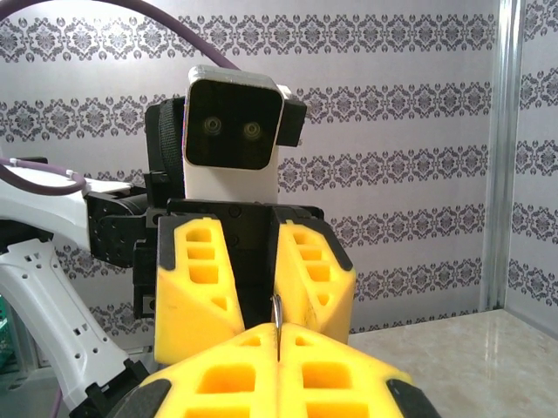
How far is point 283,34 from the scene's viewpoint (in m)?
0.657

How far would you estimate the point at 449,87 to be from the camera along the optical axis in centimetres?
73.2

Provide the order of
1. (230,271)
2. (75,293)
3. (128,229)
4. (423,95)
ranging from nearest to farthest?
(230,271)
(128,229)
(75,293)
(423,95)

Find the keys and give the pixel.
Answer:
(276,314)

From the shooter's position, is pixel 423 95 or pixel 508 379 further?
pixel 423 95

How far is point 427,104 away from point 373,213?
0.857 feet

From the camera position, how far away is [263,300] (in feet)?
0.591

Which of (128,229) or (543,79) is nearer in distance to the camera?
(128,229)

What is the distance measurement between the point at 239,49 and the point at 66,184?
44.0cm

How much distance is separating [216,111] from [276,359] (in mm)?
118

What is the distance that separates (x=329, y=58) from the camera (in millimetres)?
679

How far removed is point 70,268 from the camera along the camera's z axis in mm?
663

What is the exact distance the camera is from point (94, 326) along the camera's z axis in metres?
0.399

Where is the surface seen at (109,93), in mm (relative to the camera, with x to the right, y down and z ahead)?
(-310, -217, 620)

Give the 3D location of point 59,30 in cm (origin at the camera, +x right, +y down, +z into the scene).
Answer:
(-38.1, -31.6, 58.9)

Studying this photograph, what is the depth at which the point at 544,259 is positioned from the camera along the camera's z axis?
0.707m

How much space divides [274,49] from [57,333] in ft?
1.903

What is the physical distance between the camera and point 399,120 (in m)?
0.727
